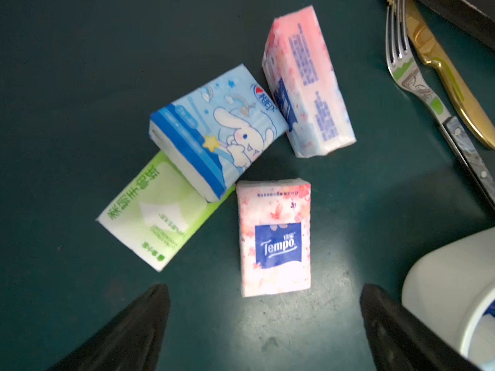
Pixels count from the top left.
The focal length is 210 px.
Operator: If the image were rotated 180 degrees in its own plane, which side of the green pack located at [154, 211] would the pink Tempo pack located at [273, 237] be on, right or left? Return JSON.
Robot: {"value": "left"}
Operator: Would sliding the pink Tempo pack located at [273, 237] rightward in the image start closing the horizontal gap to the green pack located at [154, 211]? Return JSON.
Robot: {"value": "no"}
